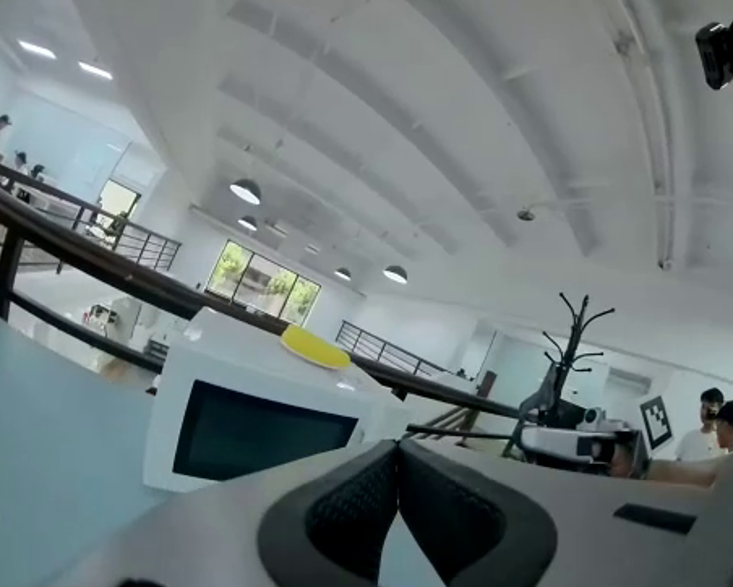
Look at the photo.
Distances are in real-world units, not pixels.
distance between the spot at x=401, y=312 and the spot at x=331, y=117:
434 centimeters
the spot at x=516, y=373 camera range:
416 centimeters
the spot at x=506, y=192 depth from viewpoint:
320 centimeters
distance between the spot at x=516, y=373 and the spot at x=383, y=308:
356 centimeters
